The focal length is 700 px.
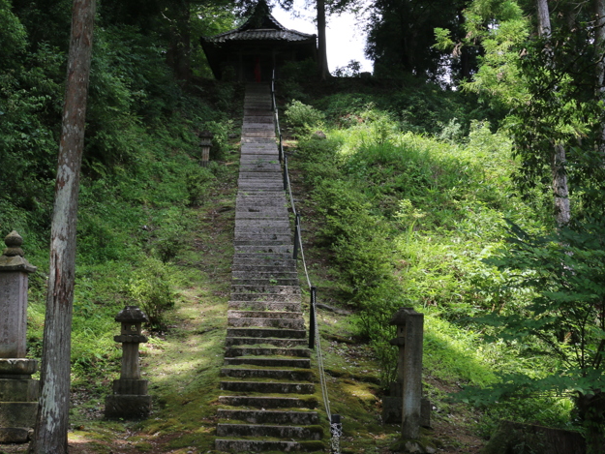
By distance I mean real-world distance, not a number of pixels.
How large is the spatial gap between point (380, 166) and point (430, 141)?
2710 millimetres

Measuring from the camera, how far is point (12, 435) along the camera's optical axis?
25.6 feet

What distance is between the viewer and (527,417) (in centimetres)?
852

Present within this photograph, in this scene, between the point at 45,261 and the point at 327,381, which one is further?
the point at 45,261

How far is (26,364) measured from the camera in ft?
26.3

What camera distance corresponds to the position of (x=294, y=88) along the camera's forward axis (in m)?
29.6

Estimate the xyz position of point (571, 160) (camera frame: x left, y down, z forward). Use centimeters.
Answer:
(-307, -77, 814)

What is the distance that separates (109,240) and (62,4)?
6233mm

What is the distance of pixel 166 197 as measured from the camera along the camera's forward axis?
17.8m

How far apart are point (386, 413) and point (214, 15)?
26.2 m

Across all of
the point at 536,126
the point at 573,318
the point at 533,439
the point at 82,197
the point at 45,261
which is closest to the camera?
the point at 573,318

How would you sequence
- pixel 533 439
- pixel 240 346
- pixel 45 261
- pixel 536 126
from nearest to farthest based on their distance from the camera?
pixel 533 439
pixel 536 126
pixel 240 346
pixel 45 261

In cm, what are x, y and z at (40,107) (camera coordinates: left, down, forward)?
(551, -250, 1436)

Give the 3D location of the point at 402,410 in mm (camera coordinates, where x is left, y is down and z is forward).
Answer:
(-1296, 2402, 9346)

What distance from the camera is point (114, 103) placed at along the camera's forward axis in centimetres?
1668

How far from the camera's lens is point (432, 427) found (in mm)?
9702

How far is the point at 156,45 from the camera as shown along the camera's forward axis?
70.4 ft

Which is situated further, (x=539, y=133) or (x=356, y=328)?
(x=356, y=328)

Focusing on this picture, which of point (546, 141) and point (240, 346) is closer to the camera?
point (546, 141)

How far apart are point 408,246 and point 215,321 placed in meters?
5.11

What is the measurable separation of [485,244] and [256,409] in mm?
7167

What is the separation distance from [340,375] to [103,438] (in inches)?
141

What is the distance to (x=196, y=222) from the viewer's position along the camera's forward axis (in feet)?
55.1
